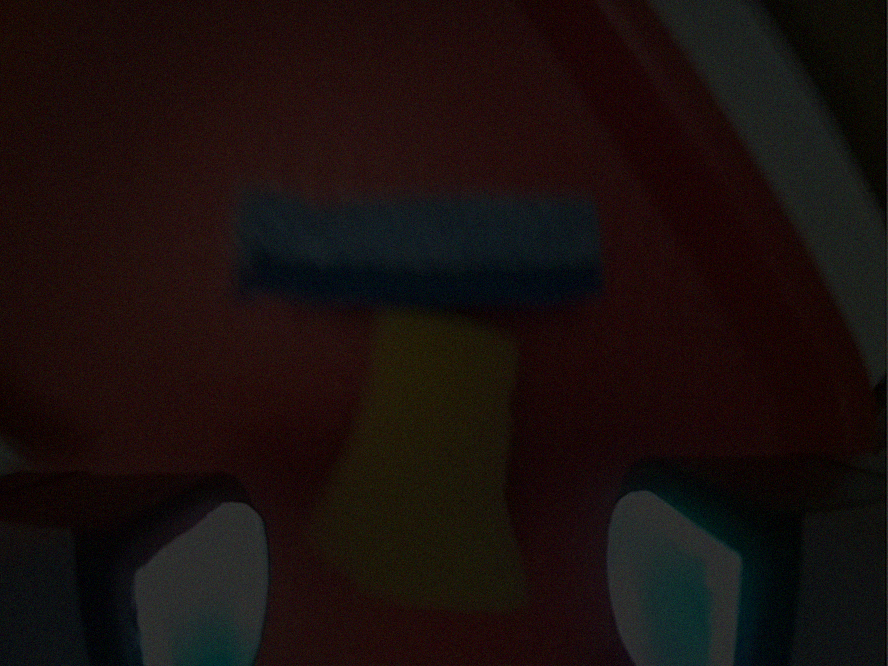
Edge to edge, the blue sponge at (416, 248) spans 1.8 cm.
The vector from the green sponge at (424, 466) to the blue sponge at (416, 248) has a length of 3.8 cm.
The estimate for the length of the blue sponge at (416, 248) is 6.2 cm.
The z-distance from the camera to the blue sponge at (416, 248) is 7.7 cm.
